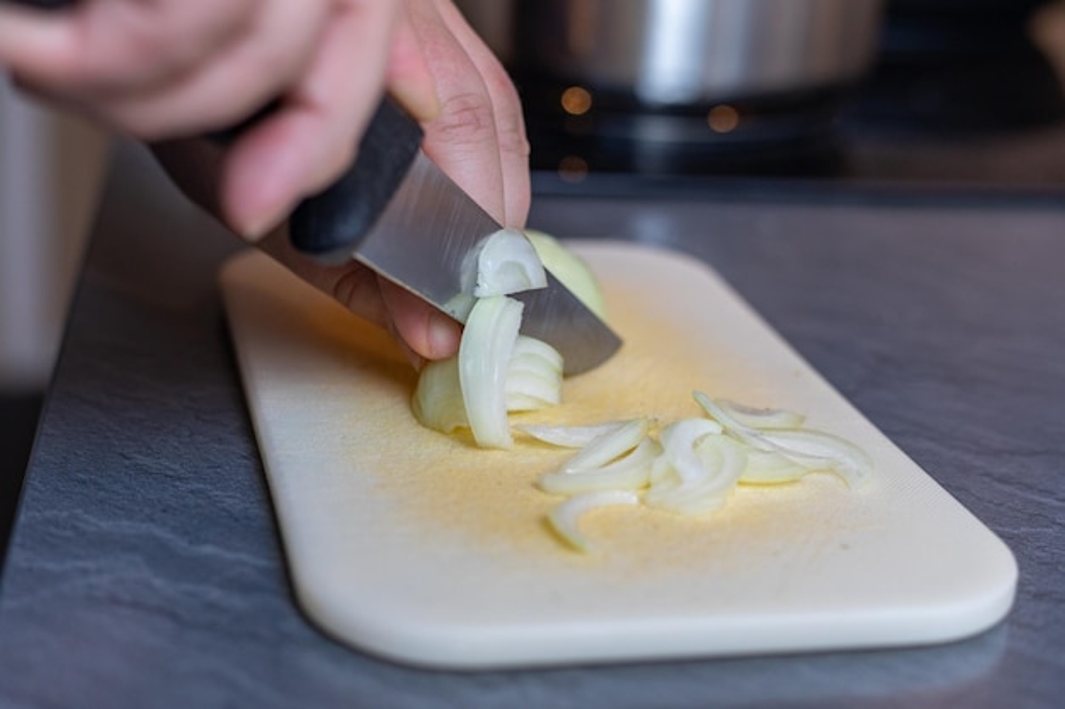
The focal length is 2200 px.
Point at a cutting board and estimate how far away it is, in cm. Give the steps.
Position in the image: (643, 575)
Edges: (256, 432), (1011, 568)
Span in pixels = √((1011 - 256)² + (568 - 432)²) = 767 px
True span ≈ 23.6 cm
Distance from the camera = focal length × true span / span in pixels = 2200 × 23.6 / 767 = 67.7 cm
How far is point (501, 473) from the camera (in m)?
0.713
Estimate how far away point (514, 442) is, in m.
0.737
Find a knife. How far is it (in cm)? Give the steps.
Position in the image: (431, 237)
Edges: (339, 179), (608, 356)
Span in pixels = √((608 - 339)² + (356 - 179)²) = 322 px
True span ≈ 10.4 cm
Distance from the camera = focal length × true span / span in pixels = 2200 × 10.4 / 322 = 71.1 cm
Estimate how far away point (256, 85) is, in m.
0.600
